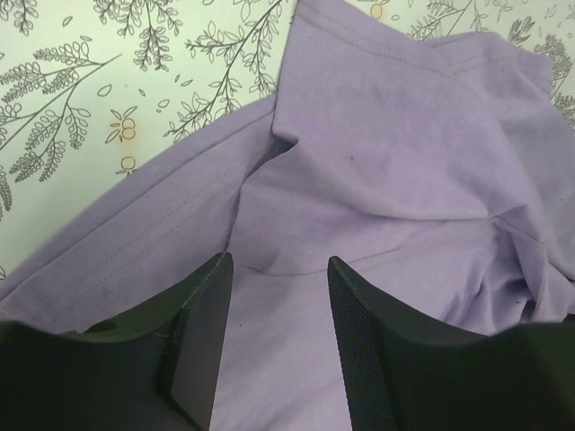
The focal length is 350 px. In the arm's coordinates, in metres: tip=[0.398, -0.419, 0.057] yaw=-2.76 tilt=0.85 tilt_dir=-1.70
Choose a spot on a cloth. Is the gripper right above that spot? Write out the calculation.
Cloth: at (414, 161)
Where the gripper would land: (243, 243)
Offset right in the image ~ 0.117 m
Offset up in the image ~ 0.042 m
Image right, in the arm's axes = (cos(yaw), sin(yaw)) = (cos(-2.76), sin(-2.76)) = (-0.928, -0.372)
Image up, in the arm's axes = (-sin(yaw), cos(yaw)) = (0.372, -0.928)
Move = offset right * image right + offset up * image up = 0.117 * (-0.928, -0.372) + 0.042 * (0.372, -0.928) = (-0.093, -0.083) m
New position = tip + move = (0.398, -0.419) + (-0.093, -0.083) = (0.305, -0.502) m
Distance to move = sqrt((-0.093)**2 + (-0.083)**2) = 0.125 m
Lined up (within 0.02 m)? 0.125 >= 0.02, so no
